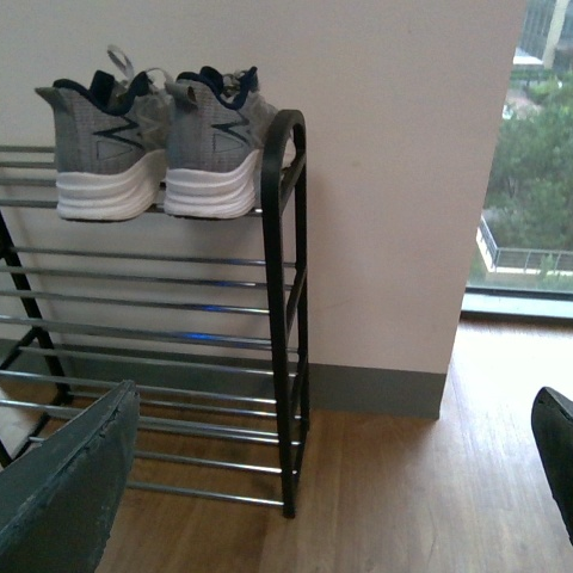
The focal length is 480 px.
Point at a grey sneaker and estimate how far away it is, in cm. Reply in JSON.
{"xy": [221, 114], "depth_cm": 40.4}
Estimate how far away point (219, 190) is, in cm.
43.5
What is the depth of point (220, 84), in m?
0.412
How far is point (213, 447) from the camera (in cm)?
80.1
